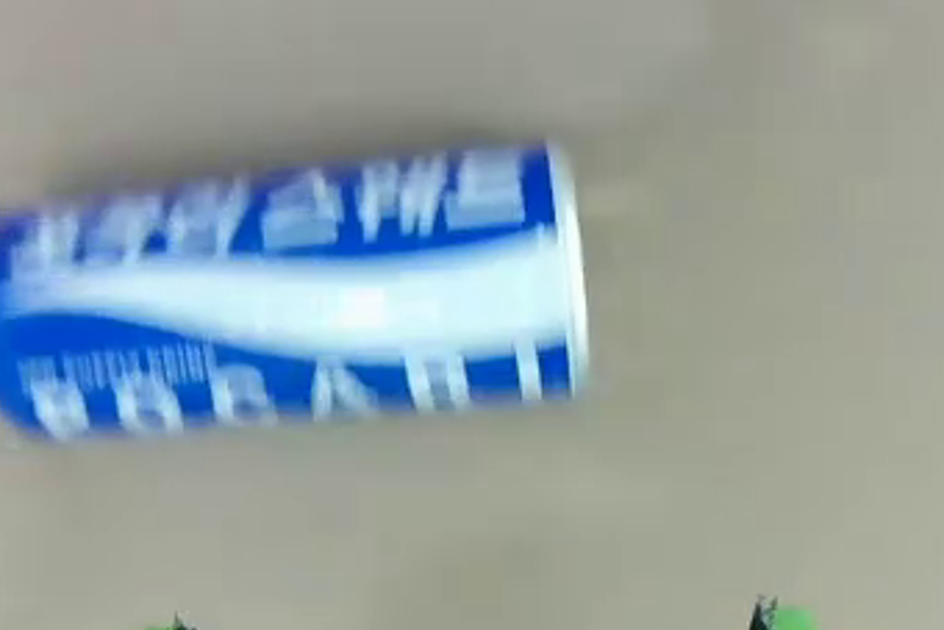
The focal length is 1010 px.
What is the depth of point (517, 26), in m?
0.23
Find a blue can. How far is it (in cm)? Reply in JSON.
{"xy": [384, 284], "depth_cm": 19.8}
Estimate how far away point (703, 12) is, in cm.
22.2
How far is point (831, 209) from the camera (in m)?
0.24
